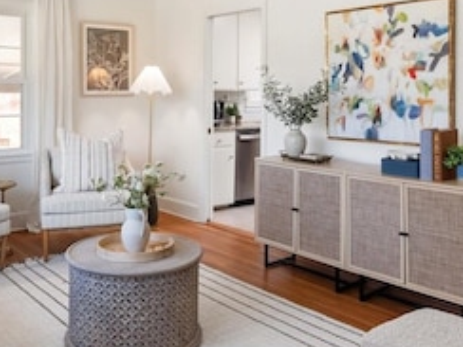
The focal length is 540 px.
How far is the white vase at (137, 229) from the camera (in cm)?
278.3
